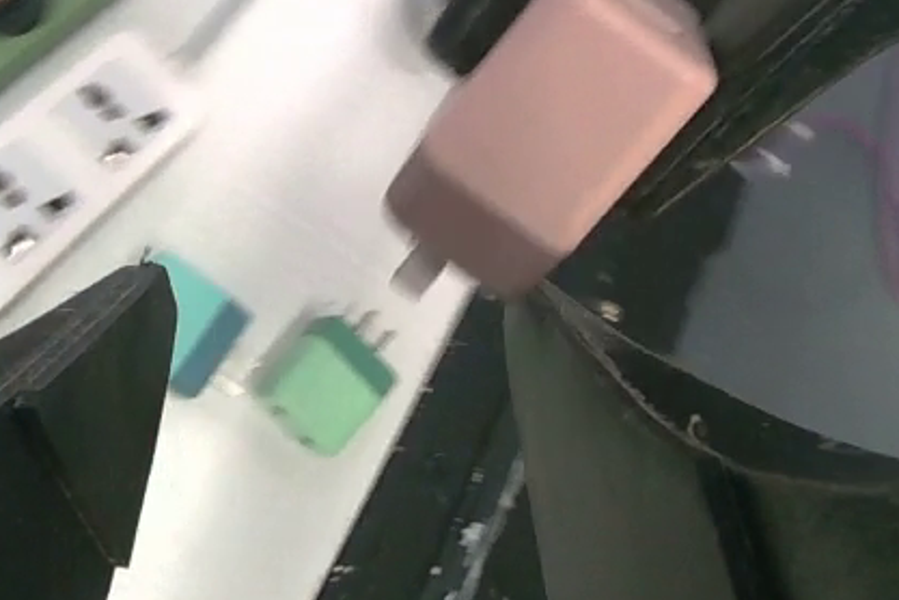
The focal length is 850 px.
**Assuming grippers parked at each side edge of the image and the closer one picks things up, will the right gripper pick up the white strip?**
No

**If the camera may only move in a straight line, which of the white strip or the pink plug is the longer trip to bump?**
The white strip

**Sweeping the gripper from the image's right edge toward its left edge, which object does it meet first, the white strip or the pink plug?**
The pink plug

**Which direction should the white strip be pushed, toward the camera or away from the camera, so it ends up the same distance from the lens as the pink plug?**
Toward the camera

